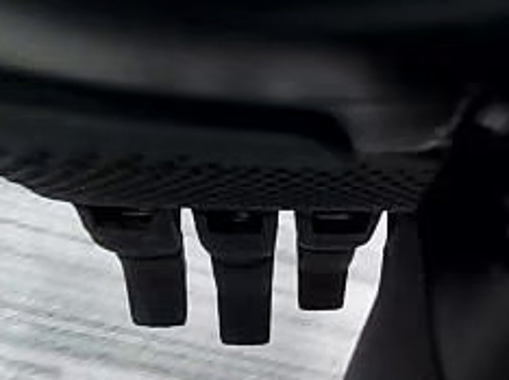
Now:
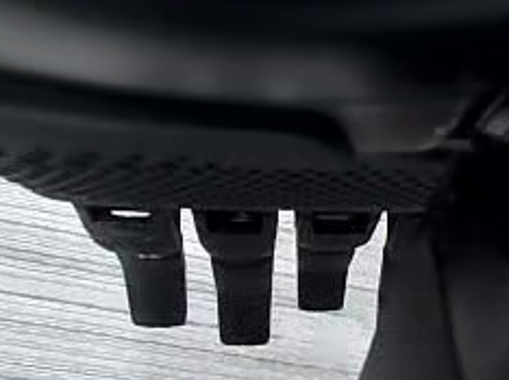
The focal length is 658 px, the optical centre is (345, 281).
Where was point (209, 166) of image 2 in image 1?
on the gripper
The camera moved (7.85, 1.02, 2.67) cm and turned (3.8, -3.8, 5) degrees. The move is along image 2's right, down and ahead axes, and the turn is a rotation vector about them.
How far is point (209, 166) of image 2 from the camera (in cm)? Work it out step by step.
Match in image 1: it moves with the camera, so can't triangulate
Estimated depth ≈ 7.8 cm
